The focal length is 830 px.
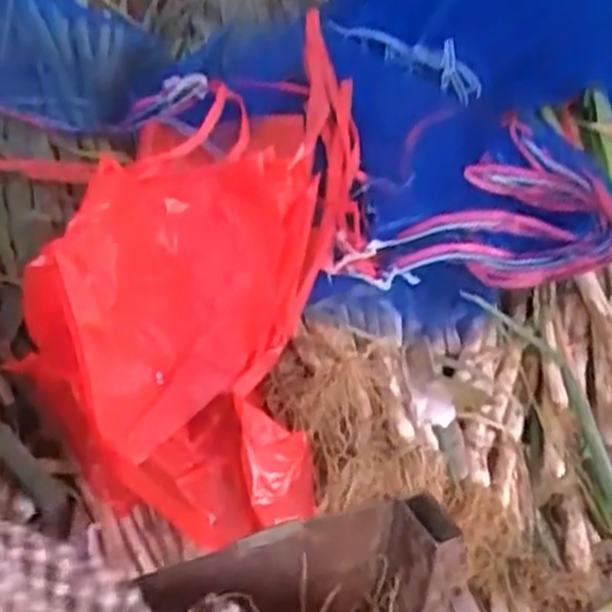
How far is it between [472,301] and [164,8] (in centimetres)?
76.9

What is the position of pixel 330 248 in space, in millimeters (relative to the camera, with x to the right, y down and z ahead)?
(26, -60, 891)

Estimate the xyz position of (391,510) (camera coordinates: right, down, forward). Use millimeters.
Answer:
(48, 115, 465)

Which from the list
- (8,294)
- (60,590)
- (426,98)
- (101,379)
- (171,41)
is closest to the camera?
(60,590)

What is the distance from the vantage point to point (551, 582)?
84.0 cm

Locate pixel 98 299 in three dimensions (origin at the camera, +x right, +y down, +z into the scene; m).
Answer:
(-0.182, -0.005, 0.726)

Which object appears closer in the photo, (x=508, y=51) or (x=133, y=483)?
(x=133, y=483)

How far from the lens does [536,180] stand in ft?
3.159

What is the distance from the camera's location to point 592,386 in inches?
36.95

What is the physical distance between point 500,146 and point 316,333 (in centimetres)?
37.2

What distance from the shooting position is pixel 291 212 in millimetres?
890

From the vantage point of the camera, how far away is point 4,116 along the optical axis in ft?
2.872

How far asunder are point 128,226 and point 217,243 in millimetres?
104

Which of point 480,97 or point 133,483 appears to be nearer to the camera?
point 133,483

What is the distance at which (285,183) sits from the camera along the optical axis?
2.917 ft

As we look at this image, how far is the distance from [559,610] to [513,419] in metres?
0.195

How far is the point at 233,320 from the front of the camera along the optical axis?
33.86 inches

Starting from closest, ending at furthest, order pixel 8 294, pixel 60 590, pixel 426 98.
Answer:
pixel 60 590 < pixel 8 294 < pixel 426 98

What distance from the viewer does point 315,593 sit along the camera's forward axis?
466 millimetres

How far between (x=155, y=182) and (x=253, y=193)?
10.9 centimetres

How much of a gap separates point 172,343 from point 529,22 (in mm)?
654

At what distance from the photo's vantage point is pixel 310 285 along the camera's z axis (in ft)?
2.843

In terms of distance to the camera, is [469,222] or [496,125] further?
[496,125]
